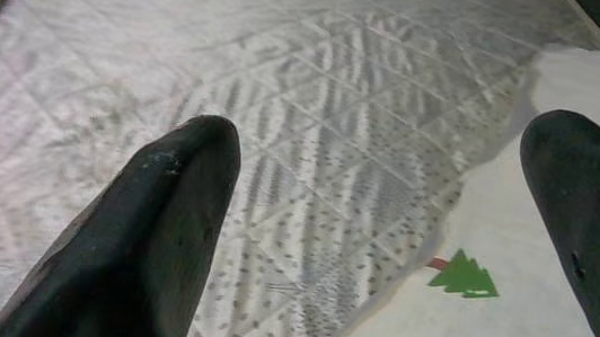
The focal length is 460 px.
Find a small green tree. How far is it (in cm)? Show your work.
Location: (464, 275)
Opposite edges: (443, 266), (482, 298)
Size in pixels = √((482 − 443)² + (298 − 266)²) = 50 px
Real size ≈ 3.6 cm
Depth = focal length × real size ÷ size in pixels = 460 × 3.6 ÷ 50 = 33.1 cm
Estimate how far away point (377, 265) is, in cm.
47.8
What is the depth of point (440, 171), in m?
0.592
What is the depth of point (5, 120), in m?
0.623
